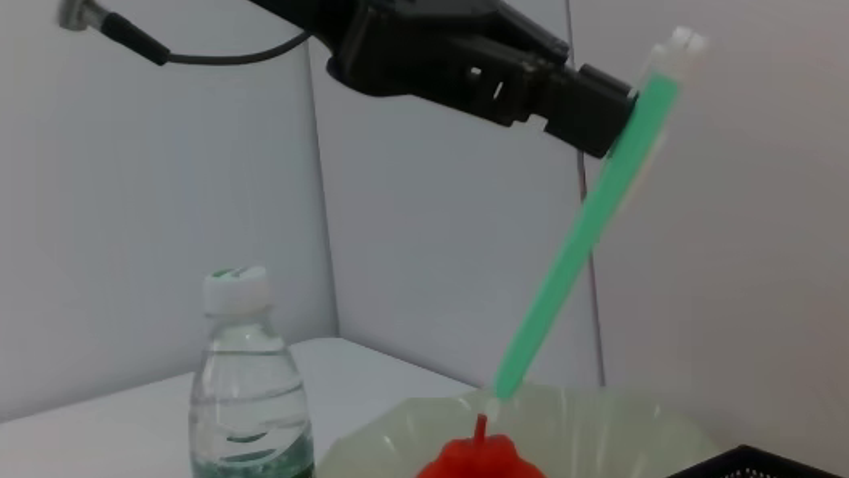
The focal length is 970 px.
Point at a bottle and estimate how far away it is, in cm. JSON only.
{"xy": [250, 411], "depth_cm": 46.2}
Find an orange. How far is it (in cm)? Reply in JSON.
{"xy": [484, 472], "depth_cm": 49.2}
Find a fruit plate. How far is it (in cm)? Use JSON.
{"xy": [635, 428], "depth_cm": 59.4}
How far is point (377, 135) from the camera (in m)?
0.918
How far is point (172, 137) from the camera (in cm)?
94.2
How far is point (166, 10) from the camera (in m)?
0.937
